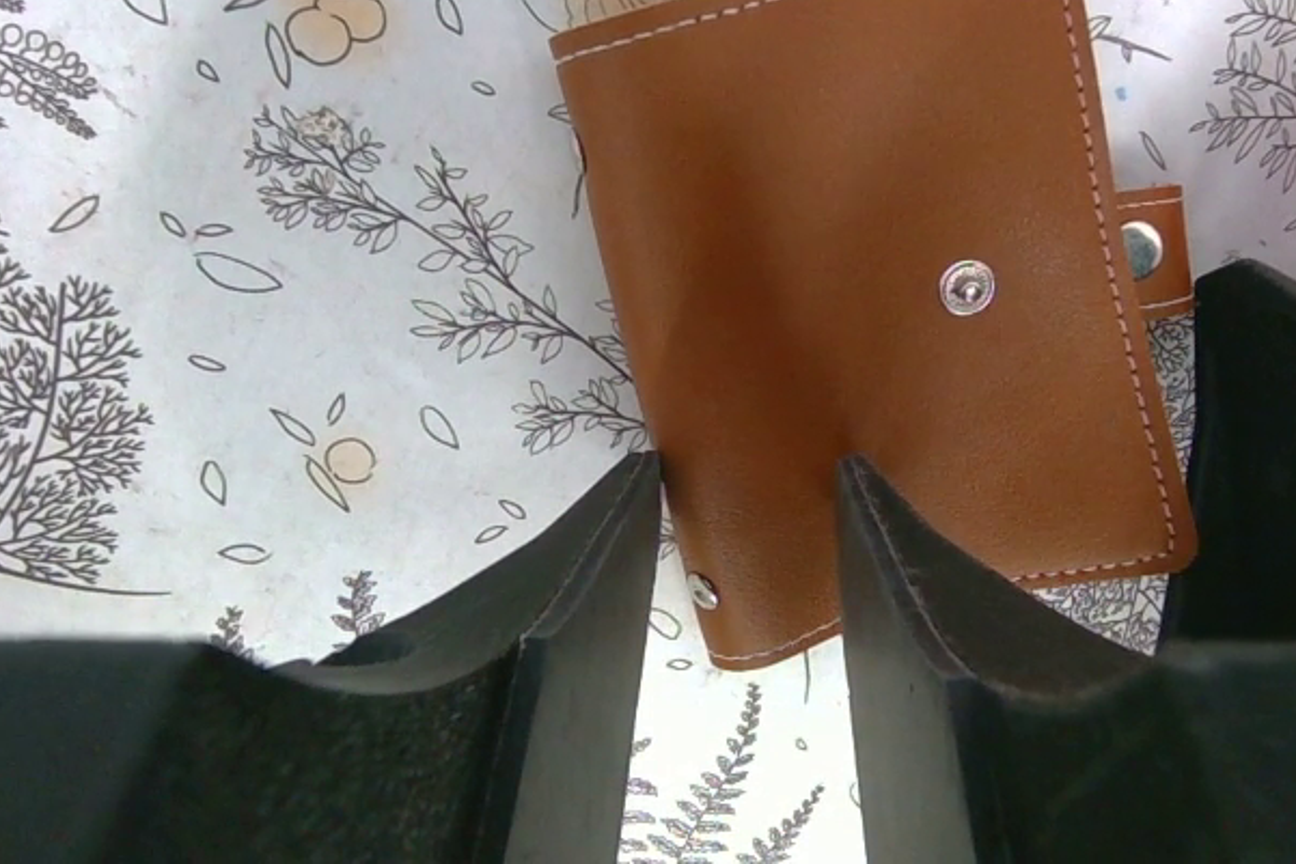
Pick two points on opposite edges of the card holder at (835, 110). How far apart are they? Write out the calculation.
True size ≈ 9.3 cm
Opposite edges: (629, 356), (1178, 215)
Size in the image = √((1178 − 629)² + (356 − 215)²) = 567 px
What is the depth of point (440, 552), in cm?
14.9
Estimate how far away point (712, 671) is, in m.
0.167
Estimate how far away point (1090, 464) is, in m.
0.144
